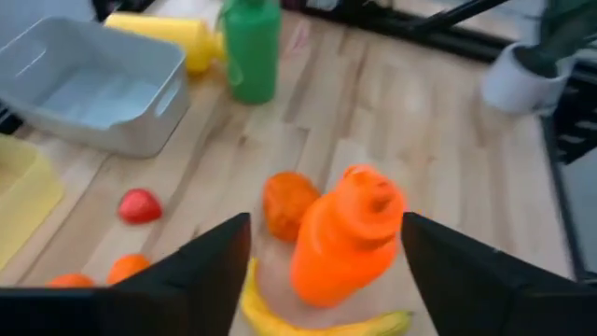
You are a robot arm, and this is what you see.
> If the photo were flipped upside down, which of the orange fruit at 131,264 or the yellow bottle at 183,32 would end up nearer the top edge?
the orange fruit
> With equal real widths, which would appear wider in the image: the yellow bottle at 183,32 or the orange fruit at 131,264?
the orange fruit
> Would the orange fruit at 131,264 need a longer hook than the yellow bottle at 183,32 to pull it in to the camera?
no
